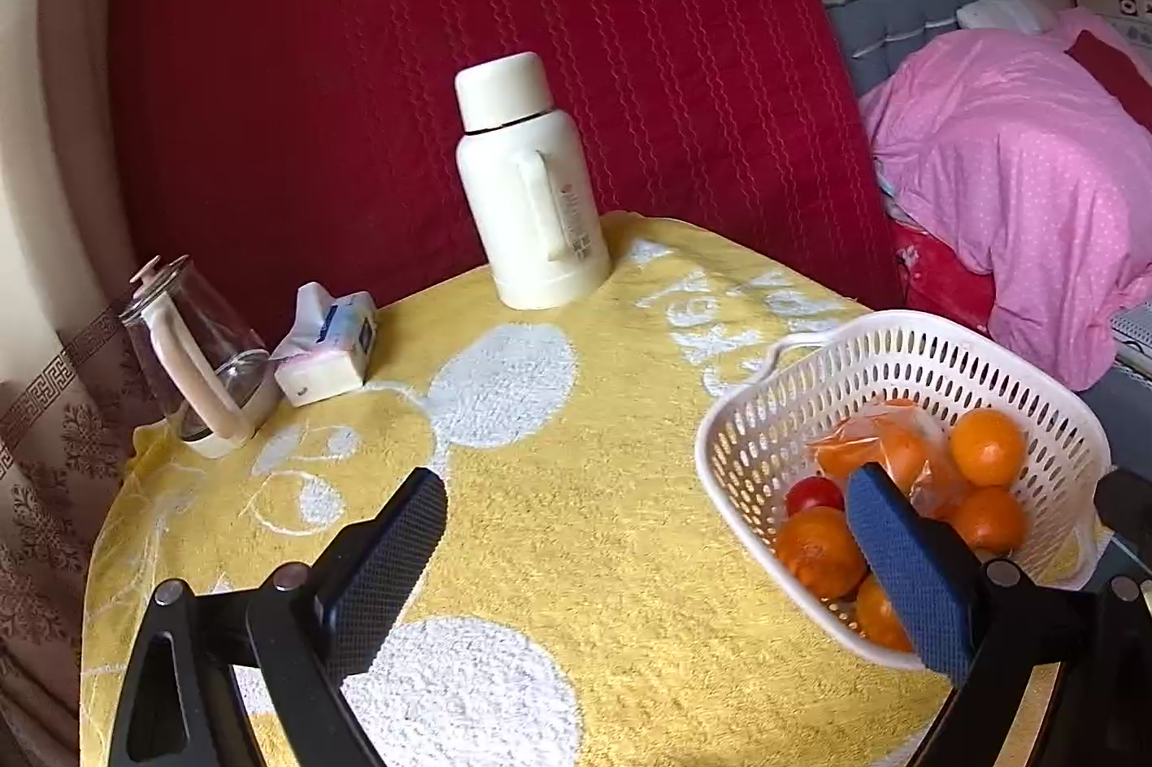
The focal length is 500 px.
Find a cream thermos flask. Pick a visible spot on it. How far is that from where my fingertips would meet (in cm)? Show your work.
Where the fingertips would meet: pixel (644, 457), depth ≈ 13.1 cm
Cream thermos flask: pixel (529, 190), depth ≈ 39.9 cm
Forward = object depth - fingertip depth = 39.9 - 13.1 = 26.8 cm
Right of the fingertips ≈ -9.6 cm
Down from the fingertips ≈ -14.9 cm
Straight-line distance = √(forward² + right² + down²) = √(26.8² + (-9.6)² + (-14.9)²) = 32.1 cm
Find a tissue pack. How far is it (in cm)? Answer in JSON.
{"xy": [330, 344], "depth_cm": 41.3}
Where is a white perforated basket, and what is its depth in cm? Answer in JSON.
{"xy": [895, 361], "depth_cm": 26.1}
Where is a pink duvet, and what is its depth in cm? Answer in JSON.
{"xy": [1041, 182], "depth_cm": 75.3}
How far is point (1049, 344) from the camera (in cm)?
79.6
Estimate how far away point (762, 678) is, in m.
0.174
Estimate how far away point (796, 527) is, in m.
0.178
